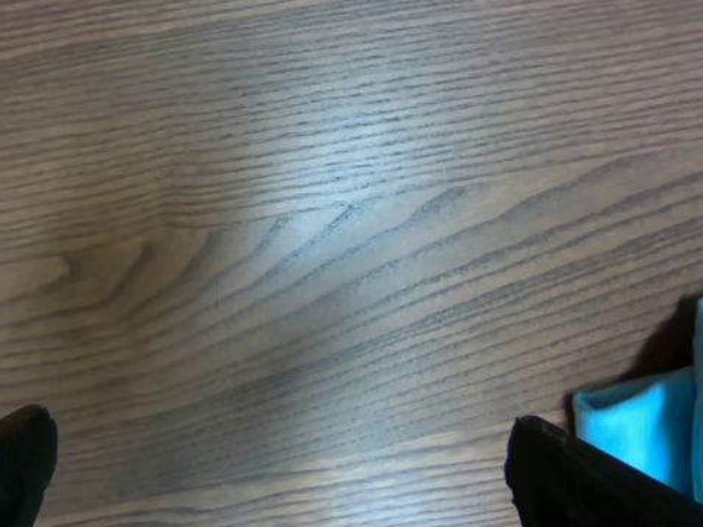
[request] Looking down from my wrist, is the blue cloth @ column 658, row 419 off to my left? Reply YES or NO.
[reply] NO
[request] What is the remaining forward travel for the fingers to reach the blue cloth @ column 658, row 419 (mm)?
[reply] about 101 millimeters
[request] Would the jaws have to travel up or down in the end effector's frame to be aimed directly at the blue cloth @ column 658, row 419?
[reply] down
